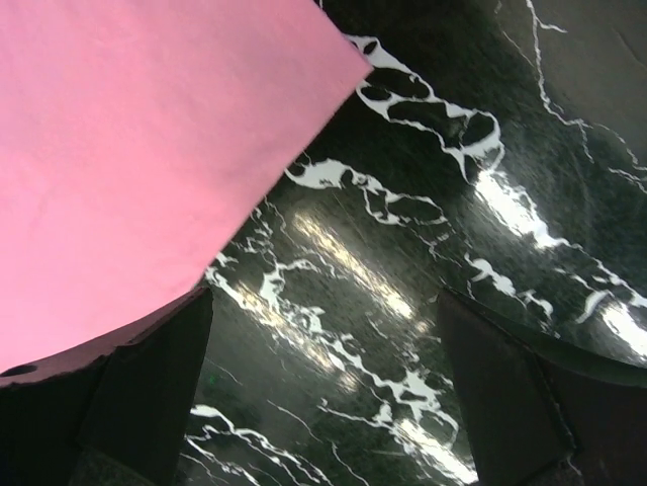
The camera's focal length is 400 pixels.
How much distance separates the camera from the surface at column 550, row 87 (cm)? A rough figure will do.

17 centimeters

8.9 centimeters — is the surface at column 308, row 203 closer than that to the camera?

no

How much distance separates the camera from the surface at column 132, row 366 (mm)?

91 millimeters

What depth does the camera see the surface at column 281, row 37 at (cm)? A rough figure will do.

18 centimeters

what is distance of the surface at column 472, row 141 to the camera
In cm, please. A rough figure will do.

19 centimeters

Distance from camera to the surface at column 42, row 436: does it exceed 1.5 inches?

yes

